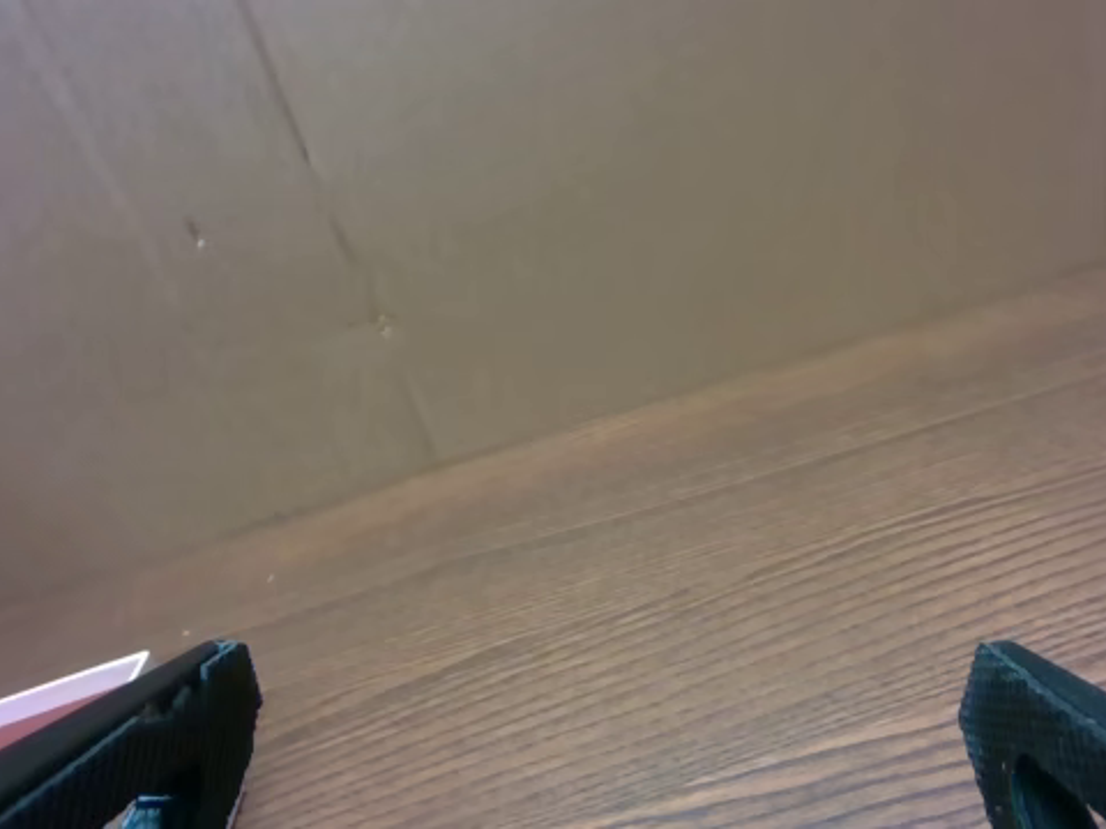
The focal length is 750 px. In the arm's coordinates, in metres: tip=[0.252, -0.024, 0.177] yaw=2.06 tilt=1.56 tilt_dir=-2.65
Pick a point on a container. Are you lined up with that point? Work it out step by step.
Container: at (28, 696)
Spot straight below the gripper: below the image
Offset right in the image: about -0.303 m
Offset up in the image: about 0.175 m
Image right, in the arm's axes = (cos(yaw), sin(yaw)) = (cos(2.06), sin(2.06)) = (-0.470, 0.883)
Image up, in the arm's axes = (-sin(yaw), cos(yaw)) = (-0.883, -0.470)
Move = offset right * image right + offset up * image up = -0.303 * (-0.470, 0.883) + 0.175 * (-0.883, -0.470) = (-0.012, -0.350) m
Goal = tip + move = (0.252, -0.024) + (-0.012, -0.350) = (0.240, -0.374) m
Distance to move = sqrt((-0.012)^2 + (-0.350)^2) = 0.350 m
Lined up (within 0.02 m)? 0.350 >= 0.02, so no
